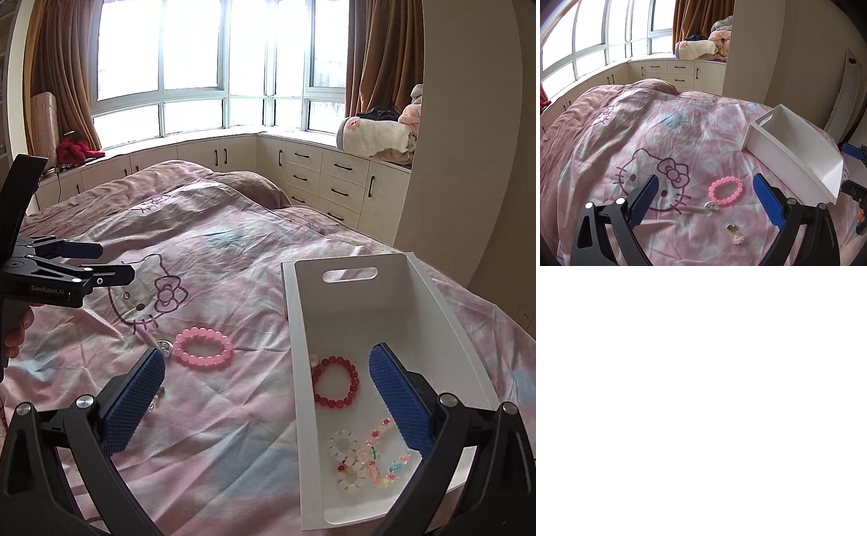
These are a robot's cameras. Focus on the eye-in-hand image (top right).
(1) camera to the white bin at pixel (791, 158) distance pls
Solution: Around 21.0 cm.
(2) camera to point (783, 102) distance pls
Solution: Around 99.2 cm.
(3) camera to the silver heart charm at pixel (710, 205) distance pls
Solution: Around 22.7 cm.
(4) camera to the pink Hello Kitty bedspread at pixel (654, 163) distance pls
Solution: Around 26.3 cm.
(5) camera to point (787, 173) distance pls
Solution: Around 24.6 cm.
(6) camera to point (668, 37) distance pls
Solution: Around 147.3 cm.
